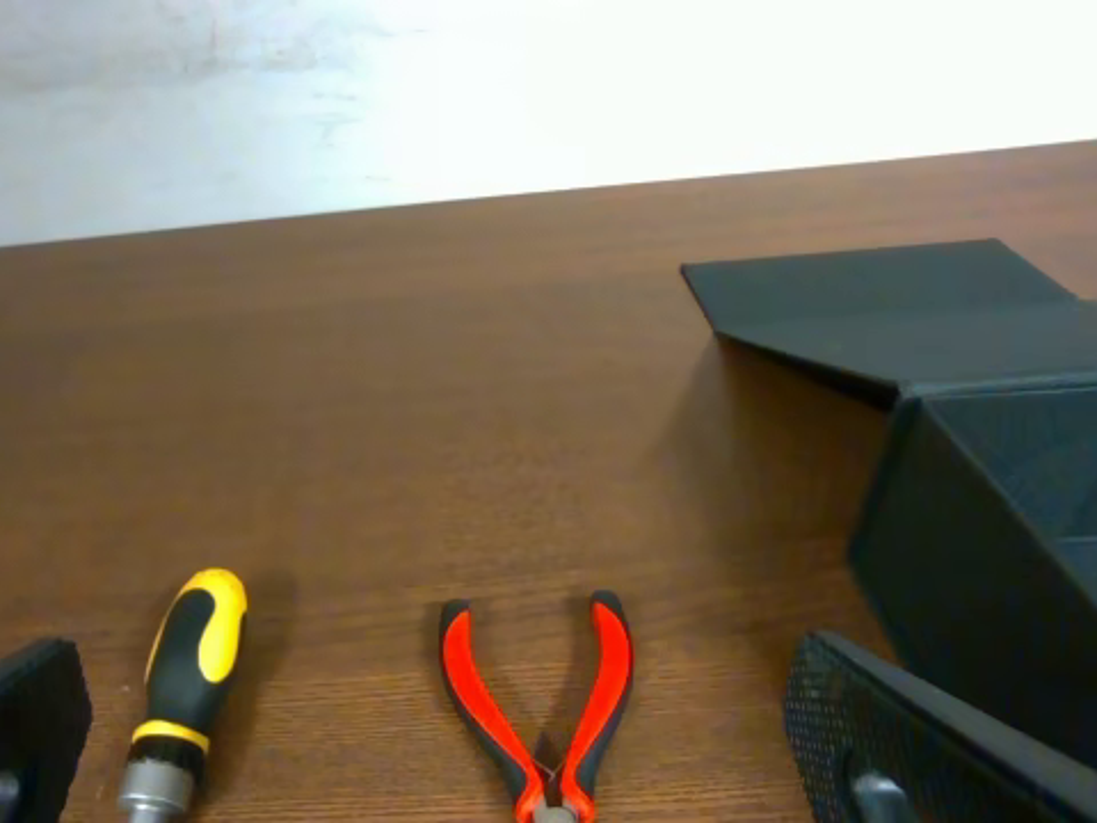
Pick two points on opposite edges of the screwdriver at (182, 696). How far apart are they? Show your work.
Actual size ≈ 2.4 cm
Endpoints: (148, 688), (219, 706)
Apparent size = √((219 − 148)² + (706 − 688)²) = 73 px
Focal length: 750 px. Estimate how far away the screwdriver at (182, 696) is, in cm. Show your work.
Depth = focal length × actual size / apparent size = 750 × 2.4 / 73 = 24.7 cm
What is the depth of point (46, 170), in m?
0.582
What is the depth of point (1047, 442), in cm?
25.6
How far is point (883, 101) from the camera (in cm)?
56.5
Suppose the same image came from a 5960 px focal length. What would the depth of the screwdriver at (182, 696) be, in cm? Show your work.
Depth = focal length × actual size / apparent size = 5960 × 2.4 / 73 = 195.9 cm
